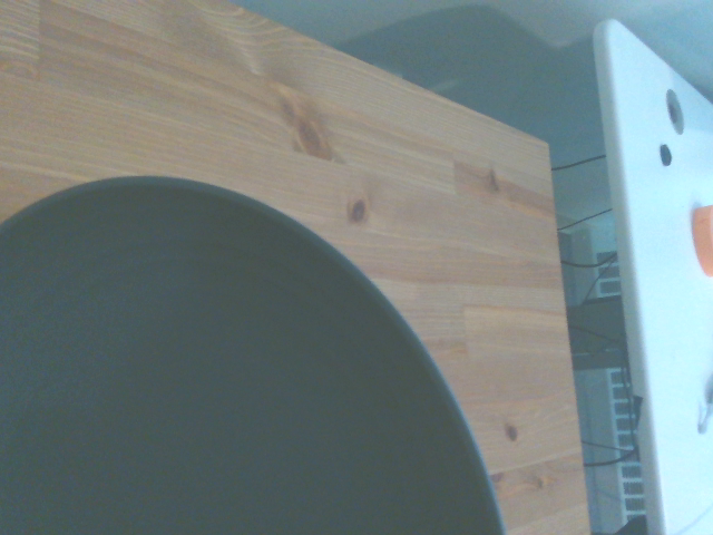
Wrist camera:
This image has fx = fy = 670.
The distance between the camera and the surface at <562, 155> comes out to 155 centimeters.
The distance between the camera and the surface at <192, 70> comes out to 40 centimeters.
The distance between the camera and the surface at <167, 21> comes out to 39 centimeters.
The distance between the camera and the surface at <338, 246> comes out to 47 centimeters.
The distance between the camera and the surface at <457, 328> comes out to 55 centimeters.
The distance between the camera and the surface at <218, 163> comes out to 40 centimeters.
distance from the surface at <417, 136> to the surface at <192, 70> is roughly 22 centimeters
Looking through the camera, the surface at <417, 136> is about 56 centimeters away.
